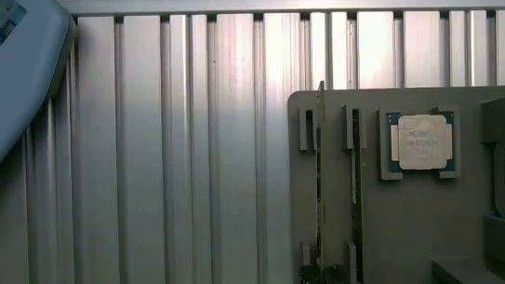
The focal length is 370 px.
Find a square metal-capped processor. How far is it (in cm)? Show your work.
Location: (424, 133)
Edges: (425, 114), (425, 169)
Size in the image = 169 − 114 = 55 px
Actual size ≈ 4.3 cm
Depth = focal length × actual size / size in the image = 370 × 4.3 / 55 = 28.9 cm
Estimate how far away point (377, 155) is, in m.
0.302
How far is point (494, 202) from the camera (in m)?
0.303
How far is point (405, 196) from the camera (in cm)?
30.3
